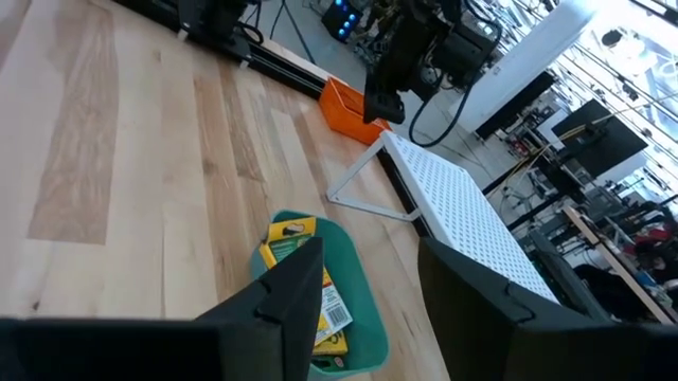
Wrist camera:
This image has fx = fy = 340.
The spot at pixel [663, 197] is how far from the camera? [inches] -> 147.1 inches.
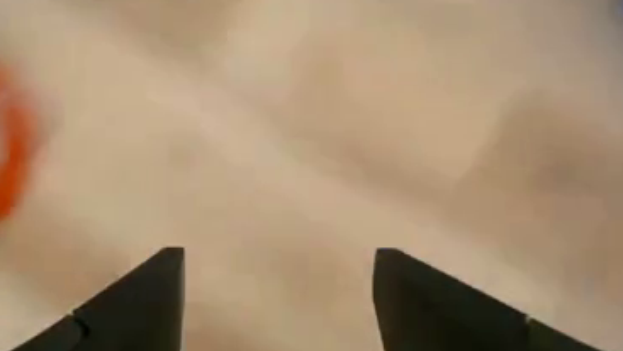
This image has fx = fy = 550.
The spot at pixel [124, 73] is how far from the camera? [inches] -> 8.4 inches.
